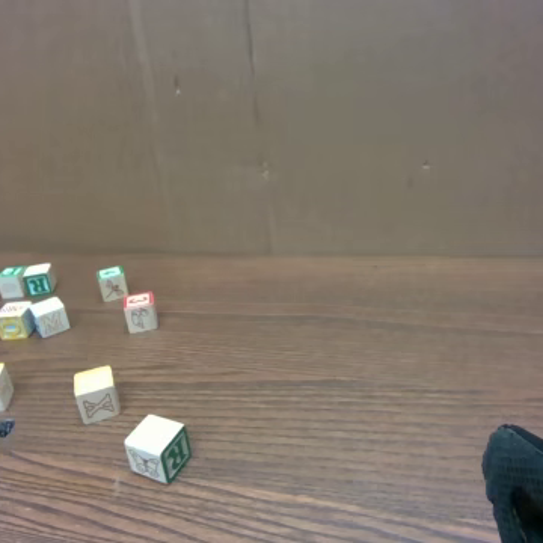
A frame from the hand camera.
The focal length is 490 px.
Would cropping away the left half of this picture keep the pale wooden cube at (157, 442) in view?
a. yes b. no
b.
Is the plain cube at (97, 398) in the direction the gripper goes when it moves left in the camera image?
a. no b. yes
b.
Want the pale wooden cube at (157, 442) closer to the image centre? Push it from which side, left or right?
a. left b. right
a.
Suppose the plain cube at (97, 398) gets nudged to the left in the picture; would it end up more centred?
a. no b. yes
a.
